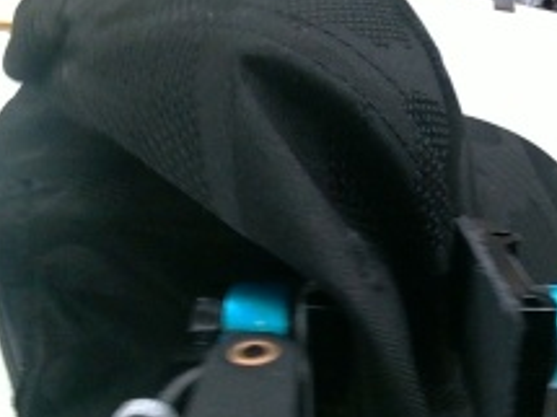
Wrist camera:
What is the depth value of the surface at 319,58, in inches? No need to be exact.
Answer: 3
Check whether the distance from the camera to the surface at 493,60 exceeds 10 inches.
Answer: Yes.
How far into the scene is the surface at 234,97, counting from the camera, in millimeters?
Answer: 83
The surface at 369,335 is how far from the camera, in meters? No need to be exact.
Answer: 0.08
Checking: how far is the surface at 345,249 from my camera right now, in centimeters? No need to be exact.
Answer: 8
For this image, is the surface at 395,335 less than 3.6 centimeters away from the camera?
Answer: No.
